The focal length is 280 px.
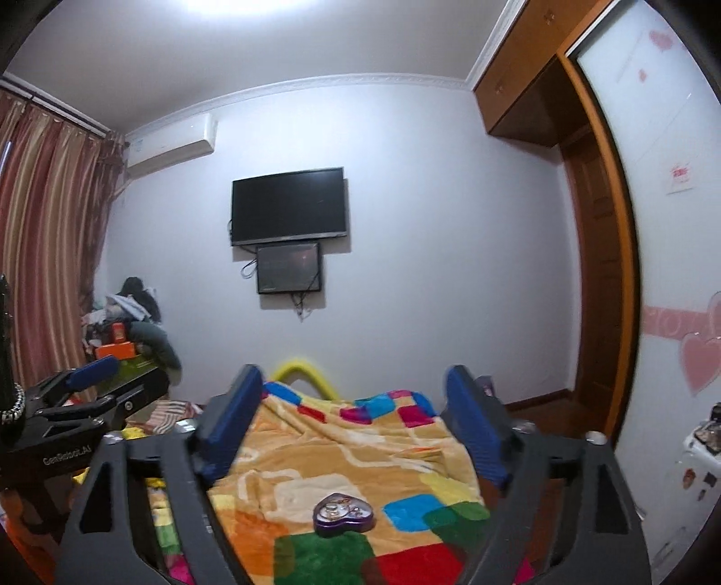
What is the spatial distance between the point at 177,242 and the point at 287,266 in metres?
0.883

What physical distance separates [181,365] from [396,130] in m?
2.221

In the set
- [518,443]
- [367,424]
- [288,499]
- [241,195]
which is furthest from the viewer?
[241,195]

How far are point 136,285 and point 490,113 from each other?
2.843 metres

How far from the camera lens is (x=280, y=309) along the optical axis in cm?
167.4

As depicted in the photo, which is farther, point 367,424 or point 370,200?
point 370,200

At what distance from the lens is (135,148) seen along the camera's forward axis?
4.974 ft

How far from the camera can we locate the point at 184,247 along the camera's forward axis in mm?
1670

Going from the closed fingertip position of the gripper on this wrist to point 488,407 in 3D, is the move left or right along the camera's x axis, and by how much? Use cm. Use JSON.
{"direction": "right", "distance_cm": 6.0}

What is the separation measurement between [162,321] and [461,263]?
2099mm

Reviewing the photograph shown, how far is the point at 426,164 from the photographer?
5.318 ft

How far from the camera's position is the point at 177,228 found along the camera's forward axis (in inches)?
65.62

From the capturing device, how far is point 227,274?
5.487ft

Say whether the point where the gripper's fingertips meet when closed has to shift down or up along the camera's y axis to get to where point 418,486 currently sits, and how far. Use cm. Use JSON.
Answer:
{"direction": "down", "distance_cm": 33.5}

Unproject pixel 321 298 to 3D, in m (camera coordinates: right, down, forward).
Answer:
(-0.175, 0.002, 1.666)

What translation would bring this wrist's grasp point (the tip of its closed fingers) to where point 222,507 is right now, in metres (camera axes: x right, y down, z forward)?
(-0.223, 0.328, 0.212)

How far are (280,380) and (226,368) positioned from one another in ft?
1.298

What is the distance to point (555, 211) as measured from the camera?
1.613 metres

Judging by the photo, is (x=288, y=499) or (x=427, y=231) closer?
(x=288, y=499)

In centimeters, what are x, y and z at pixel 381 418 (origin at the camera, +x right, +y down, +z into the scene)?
(10.6, 42.2, 90.5)

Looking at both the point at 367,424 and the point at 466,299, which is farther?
the point at 466,299

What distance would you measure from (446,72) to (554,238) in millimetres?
1493

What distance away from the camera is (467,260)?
5.378ft

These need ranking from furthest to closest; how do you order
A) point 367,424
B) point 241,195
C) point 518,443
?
point 241,195 → point 367,424 → point 518,443

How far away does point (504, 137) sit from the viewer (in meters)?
1.590

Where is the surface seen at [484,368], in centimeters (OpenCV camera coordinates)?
(88.6, 47.0, 166.6)

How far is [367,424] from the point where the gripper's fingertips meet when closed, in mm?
873
